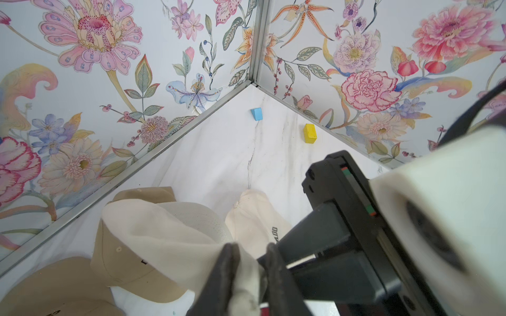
Q1. Should you shift left or right to be lined up with the tan cap at <64, 290>?
A1. Left

Q2. In gripper-forward terms, how far away is the tan cap at <64, 290> from the tips?
A2. 12.1 cm

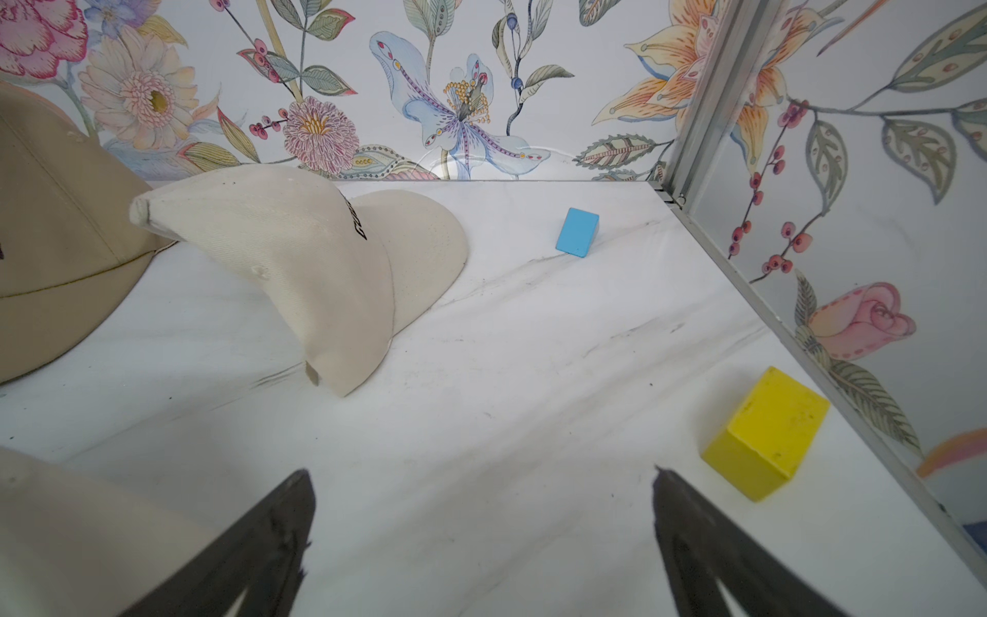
Q3. Should you shift left or right to be lined up with the tan cap at <77, 253>?
A3. Left

Q4. In gripper-forward terms, how far away is the blue block at <581, 225> from the tips?
A4. 25.3 cm

